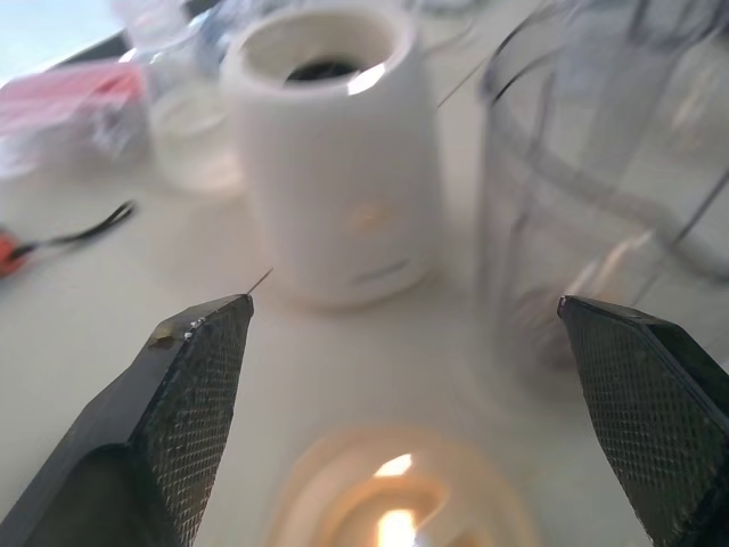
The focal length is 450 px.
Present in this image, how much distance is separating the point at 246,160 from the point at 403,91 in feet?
0.299

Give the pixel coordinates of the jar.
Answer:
[616,205]

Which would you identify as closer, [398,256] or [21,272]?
[398,256]

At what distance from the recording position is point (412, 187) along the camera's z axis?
0.250 m

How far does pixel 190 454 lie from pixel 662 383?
71 millimetres

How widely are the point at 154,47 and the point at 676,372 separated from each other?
376 mm

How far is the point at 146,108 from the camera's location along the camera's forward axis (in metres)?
0.362

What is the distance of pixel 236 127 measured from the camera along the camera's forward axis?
232mm

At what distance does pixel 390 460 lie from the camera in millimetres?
235

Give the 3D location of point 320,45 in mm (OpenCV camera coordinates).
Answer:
(-23, -135, 260)

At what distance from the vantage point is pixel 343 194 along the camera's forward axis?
0.777ft

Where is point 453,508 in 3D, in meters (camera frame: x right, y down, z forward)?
(0.044, 0.110, 0.208)

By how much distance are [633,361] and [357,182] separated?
7.01 inches

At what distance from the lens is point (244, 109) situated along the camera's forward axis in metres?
0.221

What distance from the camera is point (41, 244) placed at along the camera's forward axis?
0.386 metres

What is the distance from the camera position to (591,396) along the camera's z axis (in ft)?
0.292

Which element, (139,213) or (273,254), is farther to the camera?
(139,213)

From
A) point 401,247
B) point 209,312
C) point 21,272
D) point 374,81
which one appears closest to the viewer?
point 209,312
